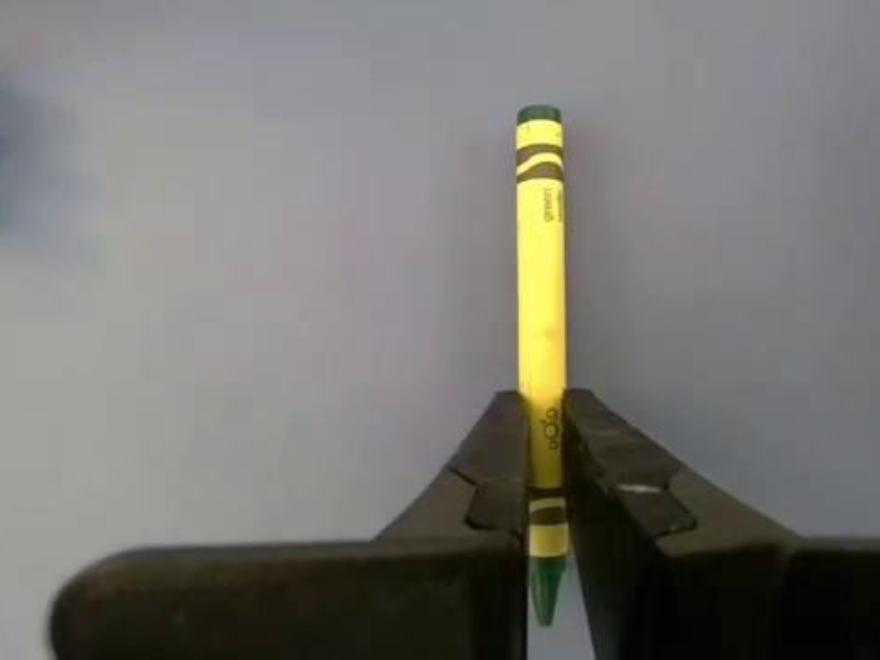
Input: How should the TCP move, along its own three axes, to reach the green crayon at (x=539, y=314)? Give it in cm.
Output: 0.1 cm left, then 2.2 cm up, then 0.2 cm forward
